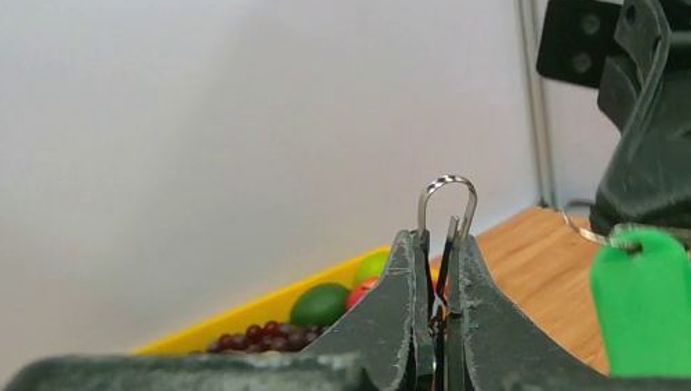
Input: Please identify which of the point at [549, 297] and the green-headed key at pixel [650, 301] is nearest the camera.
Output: green-headed key at pixel [650, 301]
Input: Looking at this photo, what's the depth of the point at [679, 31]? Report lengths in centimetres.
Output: 18
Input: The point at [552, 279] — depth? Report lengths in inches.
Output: 32
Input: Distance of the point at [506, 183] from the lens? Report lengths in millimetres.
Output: 1042
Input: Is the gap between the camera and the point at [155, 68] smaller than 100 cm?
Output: Yes
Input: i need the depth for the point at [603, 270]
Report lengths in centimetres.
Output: 12
